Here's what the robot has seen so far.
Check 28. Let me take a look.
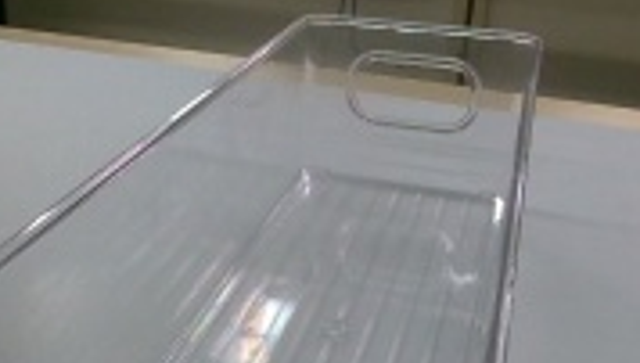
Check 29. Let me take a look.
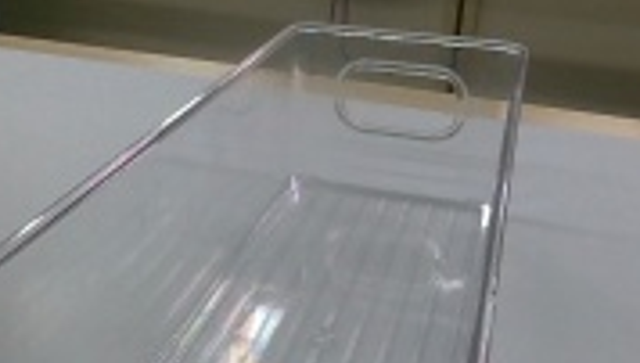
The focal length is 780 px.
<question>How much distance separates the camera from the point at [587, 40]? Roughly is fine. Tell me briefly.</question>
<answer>Close to 150cm.</answer>
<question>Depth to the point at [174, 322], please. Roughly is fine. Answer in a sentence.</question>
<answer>The camera is 25cm from the point at [174, 322].</answer>
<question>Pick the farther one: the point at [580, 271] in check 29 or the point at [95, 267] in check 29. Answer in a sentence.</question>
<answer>The point at [580, 271] in check 29 is further.</answer>
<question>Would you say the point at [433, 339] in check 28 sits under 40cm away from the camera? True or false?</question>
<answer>True.</answer>
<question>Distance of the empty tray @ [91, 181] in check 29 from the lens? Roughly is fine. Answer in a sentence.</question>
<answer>It's about 19cm away.</answer>
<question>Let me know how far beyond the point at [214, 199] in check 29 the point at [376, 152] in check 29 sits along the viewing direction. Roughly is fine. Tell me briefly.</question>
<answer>Close to 8cm.</answer>
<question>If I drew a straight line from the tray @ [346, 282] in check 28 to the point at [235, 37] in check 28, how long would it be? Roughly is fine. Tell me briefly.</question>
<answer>About 141cm apart.</answer>
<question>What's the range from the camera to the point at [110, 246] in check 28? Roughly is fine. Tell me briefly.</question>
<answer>Looks like 20cm.</answer>
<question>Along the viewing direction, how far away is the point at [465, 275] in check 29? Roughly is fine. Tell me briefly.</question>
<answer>Looks like 30cm.</answer>
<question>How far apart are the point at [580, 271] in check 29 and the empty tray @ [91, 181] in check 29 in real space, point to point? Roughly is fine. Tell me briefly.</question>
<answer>Somewhere around 20cm.</answer>
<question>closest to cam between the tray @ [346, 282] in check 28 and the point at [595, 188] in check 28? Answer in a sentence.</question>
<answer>The tray @ [346, 282] in check 28 is in front.</answer>
